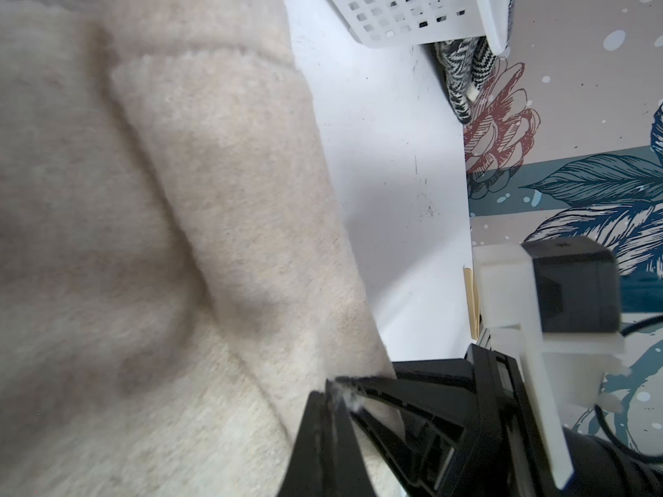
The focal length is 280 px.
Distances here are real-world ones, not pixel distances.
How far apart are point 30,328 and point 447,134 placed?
0.490 metres

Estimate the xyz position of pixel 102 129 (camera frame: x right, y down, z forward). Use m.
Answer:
(-0.082, -0.040, 0.096)

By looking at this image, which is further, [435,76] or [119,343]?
[435,76]

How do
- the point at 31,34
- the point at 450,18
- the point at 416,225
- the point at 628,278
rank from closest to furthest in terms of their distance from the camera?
1. the point at 31,34
2. the point at 450,18
3. the point at 416,225
4. the point at 628,278

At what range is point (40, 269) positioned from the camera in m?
0.087

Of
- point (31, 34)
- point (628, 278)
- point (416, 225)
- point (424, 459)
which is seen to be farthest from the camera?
point (628, 278)

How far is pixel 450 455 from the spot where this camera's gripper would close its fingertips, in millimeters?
81

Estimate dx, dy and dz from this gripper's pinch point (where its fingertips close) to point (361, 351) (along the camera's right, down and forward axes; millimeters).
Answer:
(18, 2, 52)

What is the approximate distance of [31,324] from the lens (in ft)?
0.281

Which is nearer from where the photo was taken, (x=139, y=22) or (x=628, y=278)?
(x=139, y=22)

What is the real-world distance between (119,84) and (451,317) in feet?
1.540

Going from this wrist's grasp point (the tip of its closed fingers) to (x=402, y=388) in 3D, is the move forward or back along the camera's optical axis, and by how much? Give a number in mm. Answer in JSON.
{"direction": "forward", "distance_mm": 56}

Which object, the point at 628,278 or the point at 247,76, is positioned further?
the point at 628,278

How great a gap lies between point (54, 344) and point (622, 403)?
0.818 metres

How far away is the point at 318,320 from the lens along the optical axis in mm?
136

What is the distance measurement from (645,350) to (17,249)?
31.35 inches

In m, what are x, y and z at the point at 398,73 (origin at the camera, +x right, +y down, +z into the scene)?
(0.075, -0.184, 0.312)

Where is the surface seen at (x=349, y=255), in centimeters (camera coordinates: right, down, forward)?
(0.9, 0.3, 14.4)

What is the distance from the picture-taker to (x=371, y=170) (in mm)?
268

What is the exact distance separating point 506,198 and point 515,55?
24.0cm

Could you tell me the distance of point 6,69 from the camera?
8.2cm

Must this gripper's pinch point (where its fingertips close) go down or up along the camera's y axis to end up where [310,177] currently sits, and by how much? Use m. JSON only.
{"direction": "up", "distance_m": 0.079}

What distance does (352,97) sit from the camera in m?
0.244

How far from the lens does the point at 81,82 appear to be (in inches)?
3.67

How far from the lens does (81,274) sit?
3.71 inches

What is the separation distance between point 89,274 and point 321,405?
90mm

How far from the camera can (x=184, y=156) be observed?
9.6 centimetres
